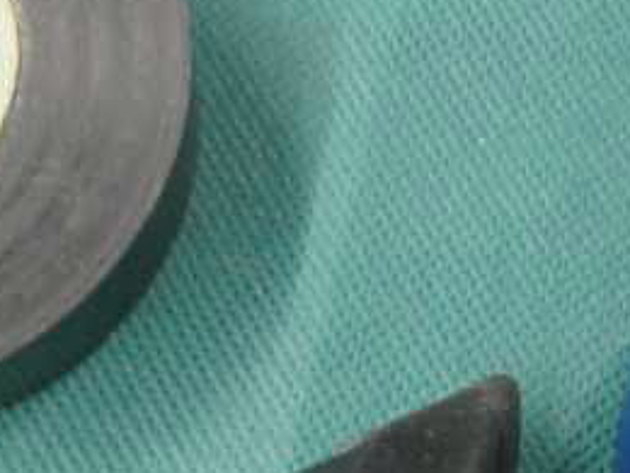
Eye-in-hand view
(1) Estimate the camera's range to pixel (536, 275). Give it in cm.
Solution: 17.4
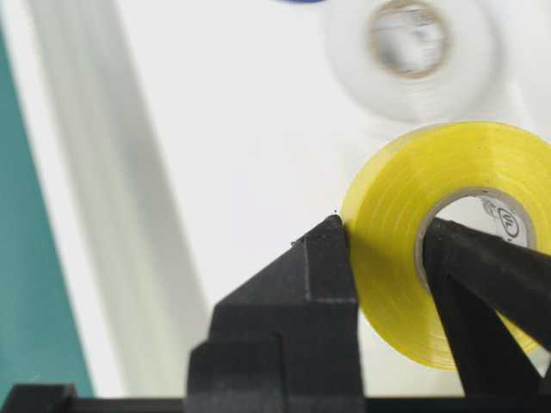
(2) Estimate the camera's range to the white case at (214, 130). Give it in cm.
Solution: 24.5
